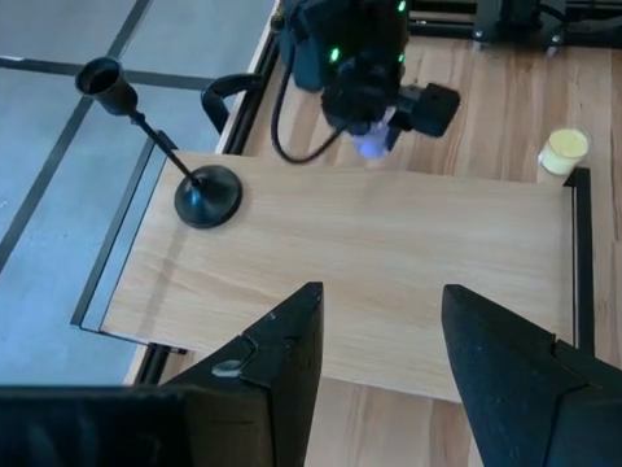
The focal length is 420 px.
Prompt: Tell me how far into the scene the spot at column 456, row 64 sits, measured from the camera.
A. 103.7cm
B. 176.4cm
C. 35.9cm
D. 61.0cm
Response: D. 61.0cm

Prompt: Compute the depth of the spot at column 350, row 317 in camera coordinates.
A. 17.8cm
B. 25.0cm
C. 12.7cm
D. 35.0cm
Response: D. 35.0cm

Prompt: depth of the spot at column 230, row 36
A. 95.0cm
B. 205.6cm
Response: B. 205.6cm

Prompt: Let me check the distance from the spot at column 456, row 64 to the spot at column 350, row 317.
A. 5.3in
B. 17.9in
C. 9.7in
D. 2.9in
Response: B. 17.9in

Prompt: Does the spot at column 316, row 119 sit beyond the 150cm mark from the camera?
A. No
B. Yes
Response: A. No

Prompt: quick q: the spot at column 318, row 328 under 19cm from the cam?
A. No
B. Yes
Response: B. Yes

